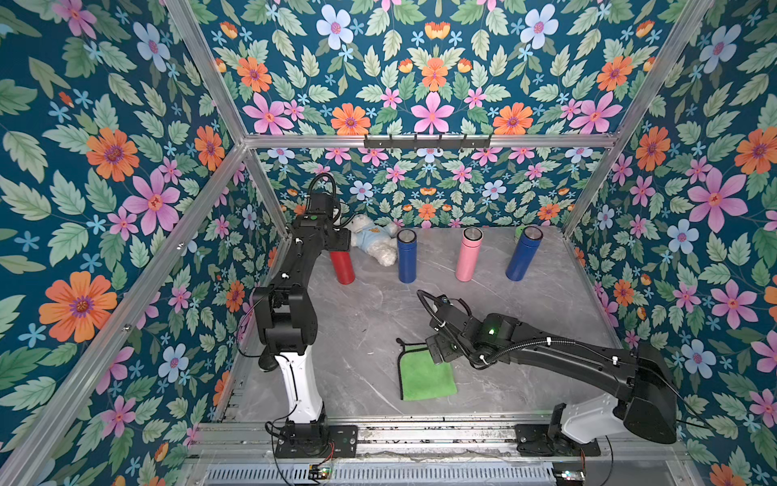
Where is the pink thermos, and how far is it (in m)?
(468, 254), 0.965 m
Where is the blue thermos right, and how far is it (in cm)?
(524, 252), 96.7 cm
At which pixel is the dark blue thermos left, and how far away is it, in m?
(407, 246), 0.918 m
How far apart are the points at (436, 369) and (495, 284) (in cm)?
38.4
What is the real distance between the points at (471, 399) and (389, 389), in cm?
23.0
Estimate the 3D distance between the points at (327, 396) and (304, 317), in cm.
40.5
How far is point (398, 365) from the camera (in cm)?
85.8
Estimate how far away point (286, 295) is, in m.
0.556
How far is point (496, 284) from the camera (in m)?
1.064
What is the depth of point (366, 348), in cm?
91.7
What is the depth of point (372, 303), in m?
1.014
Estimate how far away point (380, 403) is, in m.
0.815
